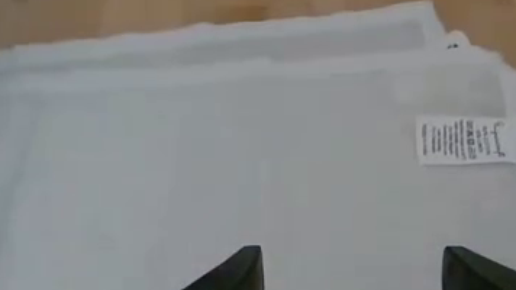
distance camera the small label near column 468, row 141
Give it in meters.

0.223 meters.

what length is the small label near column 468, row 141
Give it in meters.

It's 0.041 meters long.

